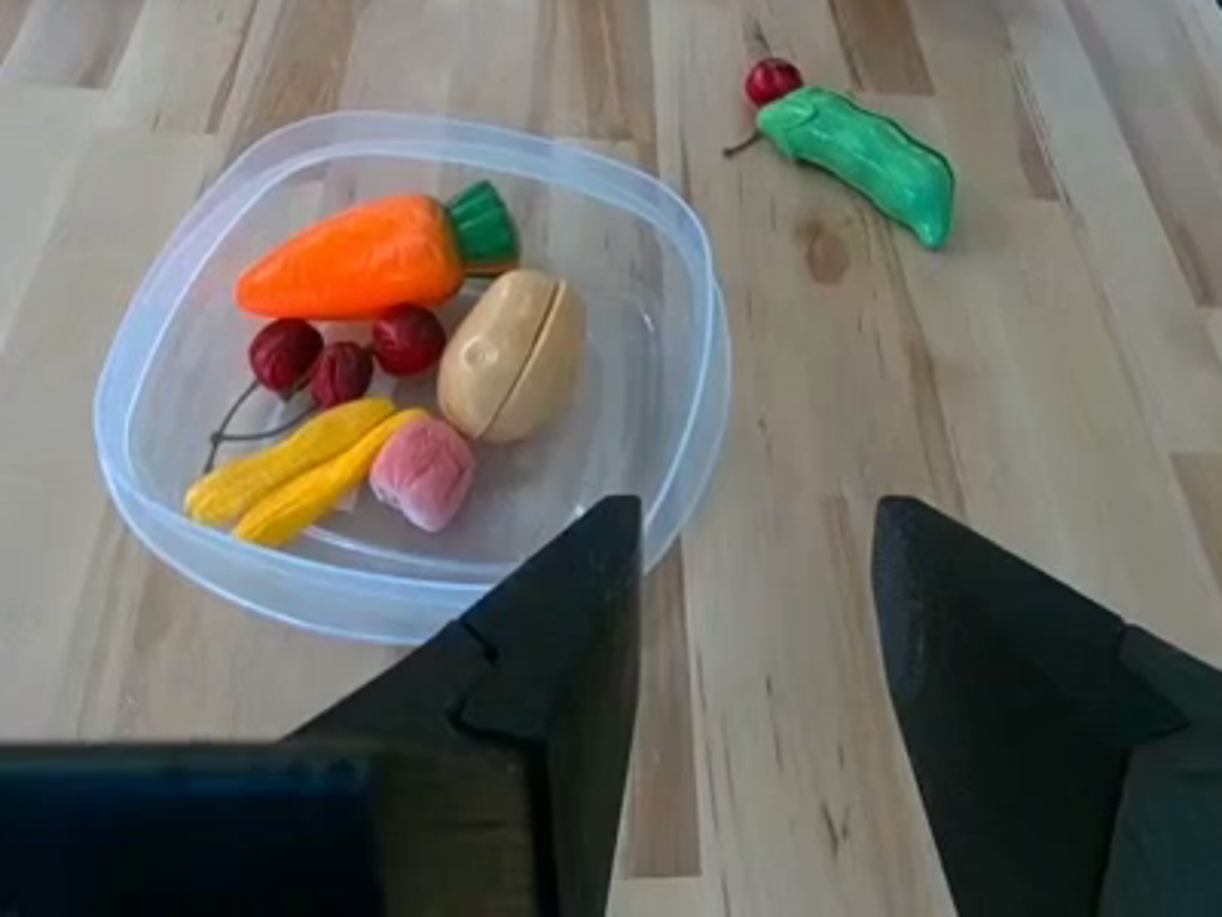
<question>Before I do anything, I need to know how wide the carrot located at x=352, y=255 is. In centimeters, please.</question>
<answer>3.7 centimeters</answer>
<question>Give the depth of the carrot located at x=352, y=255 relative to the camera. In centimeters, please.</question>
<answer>31.8 centimeters</answer>
